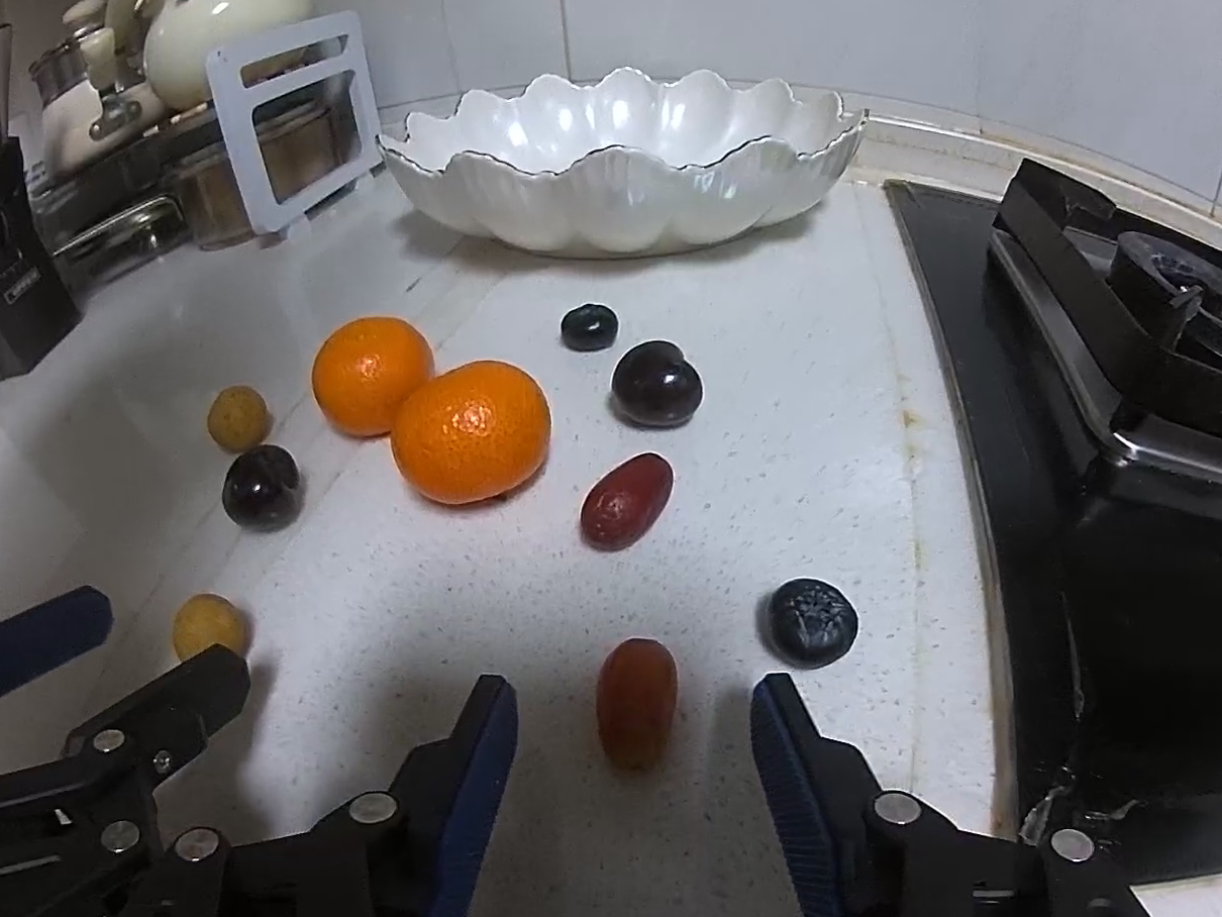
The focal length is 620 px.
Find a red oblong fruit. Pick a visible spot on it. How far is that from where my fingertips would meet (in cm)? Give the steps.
Where the fingertips would meet: at (637, 691), depth ≈ 12.9 cm
Red oblong fruit: at (626, 503), depth ≈ 16.4 cm
Ahead = object depth - fingertip depth = 16.4 - 12.9 = 3.5 cm
Right of the fingertips ≈ -0.3 cm
Down from the fingertips ≈ -4.1 cm
Total distance = √(ahead² + right² + down²) = √(3.5² + (-0.3)² + (-4.1)²) = 5.4 cm
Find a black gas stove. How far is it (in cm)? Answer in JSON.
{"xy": [1159, 585], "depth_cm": 14.1}
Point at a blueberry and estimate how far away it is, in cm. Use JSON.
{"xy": [262, 494], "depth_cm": 17.0}
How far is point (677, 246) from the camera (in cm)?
28.5
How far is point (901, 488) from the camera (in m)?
0.181
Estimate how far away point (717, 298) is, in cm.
26.4
